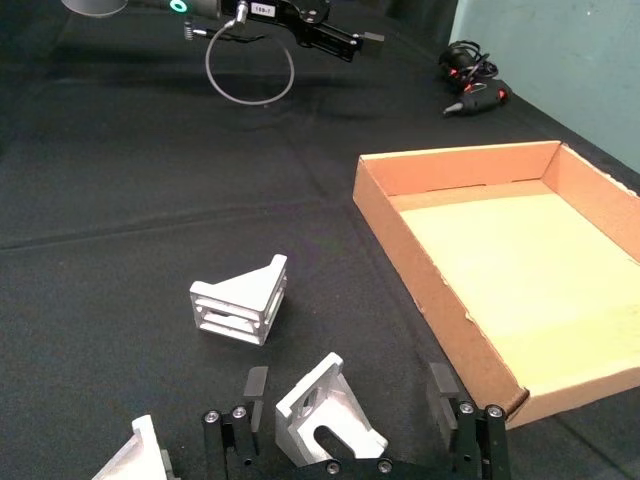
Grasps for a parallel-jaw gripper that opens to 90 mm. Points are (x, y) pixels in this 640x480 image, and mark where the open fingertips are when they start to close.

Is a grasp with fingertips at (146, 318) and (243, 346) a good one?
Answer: No

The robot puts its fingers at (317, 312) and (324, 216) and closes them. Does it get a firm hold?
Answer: No

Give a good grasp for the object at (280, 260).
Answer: [[174, 310], [305, 300]]

